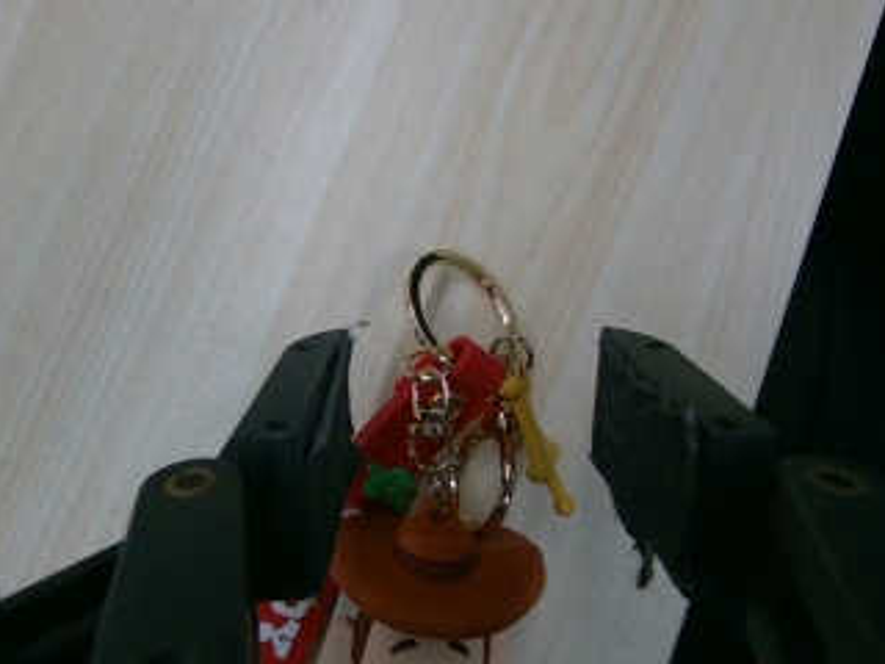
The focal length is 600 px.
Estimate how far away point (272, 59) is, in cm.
13.8
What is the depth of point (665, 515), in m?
0.077
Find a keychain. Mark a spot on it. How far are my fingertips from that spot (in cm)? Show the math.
Where the fingertips would meet: pixel (476, 372), depth ≈ 11.4 cm
Keychain: pixel (441, 574), depth ≈ 10.1 cm
Ahead = object depth - fingertip depth = 10.1 - 11.4 = -1.3 cm
Right of the fingertips ≈ -0.7 cm
Down from the fingertips ≈ 3.3 cm
Straight-line distance = √(ahead² + right² + down²) = √((-1.3)² + (-0.7)² + 3.3²) = 3.6 cm
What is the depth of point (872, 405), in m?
0.193
